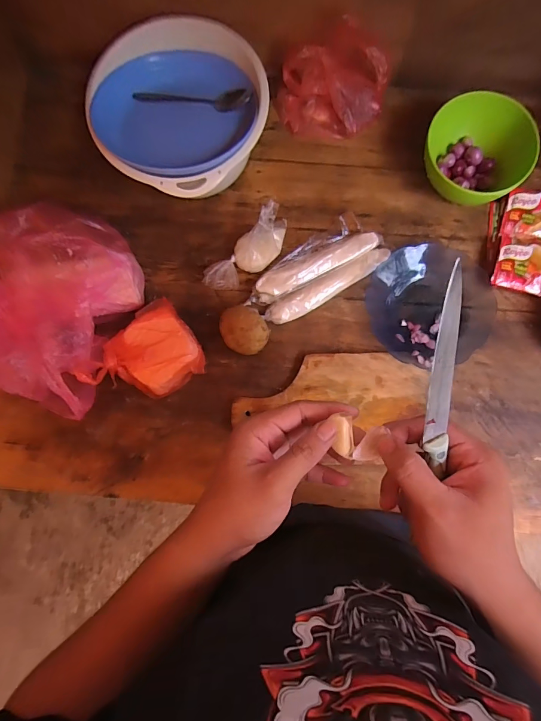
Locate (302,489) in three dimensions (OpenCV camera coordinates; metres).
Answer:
(0.050, 0.198, 0.546)

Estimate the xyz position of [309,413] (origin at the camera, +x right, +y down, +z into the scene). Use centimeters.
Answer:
(3.2, 4.2, 28.3)

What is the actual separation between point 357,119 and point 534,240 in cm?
32.4

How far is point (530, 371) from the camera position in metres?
0.536

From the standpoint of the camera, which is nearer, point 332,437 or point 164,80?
point 332,437

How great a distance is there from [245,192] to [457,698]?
64.2 cm

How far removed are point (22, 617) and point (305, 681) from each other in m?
1.582

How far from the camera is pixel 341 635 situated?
0.210m

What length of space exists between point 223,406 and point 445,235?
0.432 meters

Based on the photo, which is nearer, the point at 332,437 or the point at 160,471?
the point at 332,437

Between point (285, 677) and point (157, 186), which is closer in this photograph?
point (285, 677)

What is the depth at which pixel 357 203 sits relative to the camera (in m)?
0.607

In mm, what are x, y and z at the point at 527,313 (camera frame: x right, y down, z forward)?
(391, -68, 550)

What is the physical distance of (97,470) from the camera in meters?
0.564

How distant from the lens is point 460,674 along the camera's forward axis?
0.185 meters

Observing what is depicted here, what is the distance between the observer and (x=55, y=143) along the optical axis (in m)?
0.675

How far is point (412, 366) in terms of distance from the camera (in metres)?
0.540

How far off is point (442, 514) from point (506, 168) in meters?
0.549

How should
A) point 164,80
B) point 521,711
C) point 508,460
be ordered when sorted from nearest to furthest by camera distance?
point 521,711 → point 508,460 → point 164,80

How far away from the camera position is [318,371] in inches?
21.69

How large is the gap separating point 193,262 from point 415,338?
0.365 meters

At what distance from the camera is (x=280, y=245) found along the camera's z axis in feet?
1.951

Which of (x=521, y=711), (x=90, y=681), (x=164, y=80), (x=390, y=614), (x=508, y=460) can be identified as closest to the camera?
(x=521, y=711)
